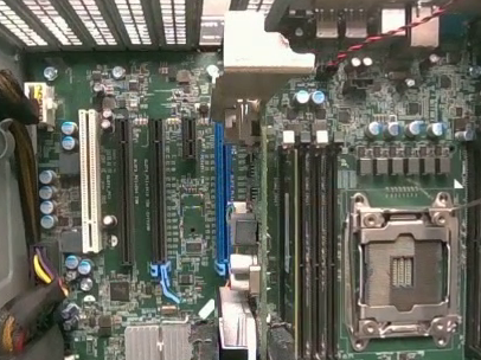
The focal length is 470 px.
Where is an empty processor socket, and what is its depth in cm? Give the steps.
Location: (402, 268)
Endpoints: (400, 208), (402, 337)
Span in pixels = sqrt((402 - 400)^2 + (337 - 208)^2) = 129 px
Actual span: about 8.4 cm
Depth = focal length * actual span / span in pixels = 470 * 8.4 / 129 = 30.6 cm
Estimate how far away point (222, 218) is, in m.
0.287
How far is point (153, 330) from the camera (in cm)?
29.1
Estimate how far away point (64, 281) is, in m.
0.290
